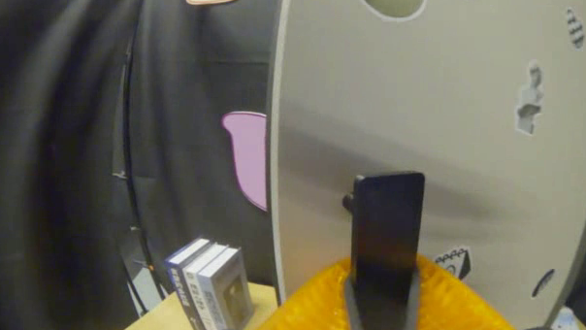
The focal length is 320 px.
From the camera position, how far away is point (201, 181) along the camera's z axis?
2.404ft

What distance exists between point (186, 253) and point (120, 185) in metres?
0.330

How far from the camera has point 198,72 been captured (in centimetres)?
69.1

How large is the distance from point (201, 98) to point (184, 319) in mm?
588

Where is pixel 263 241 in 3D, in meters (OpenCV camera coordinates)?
(-0.077, 0.203, 0.733)

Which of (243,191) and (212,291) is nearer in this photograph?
(212,291)

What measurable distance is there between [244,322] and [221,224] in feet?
0.871

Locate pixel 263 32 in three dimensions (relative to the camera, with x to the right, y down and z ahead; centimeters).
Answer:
(-8.0, -32.2, 64.1)

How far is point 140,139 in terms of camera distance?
0.741 m

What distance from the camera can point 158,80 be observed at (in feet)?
2.336

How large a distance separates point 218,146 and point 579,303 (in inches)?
52.12

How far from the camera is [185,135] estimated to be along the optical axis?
2.370 ft

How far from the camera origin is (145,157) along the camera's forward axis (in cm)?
74.9

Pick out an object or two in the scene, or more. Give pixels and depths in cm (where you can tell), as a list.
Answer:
- cabinet door [430,92]
- boxes [210,285]: 55.3 cm

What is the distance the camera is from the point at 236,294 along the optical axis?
61.6 cm

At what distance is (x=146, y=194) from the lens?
2.518ft
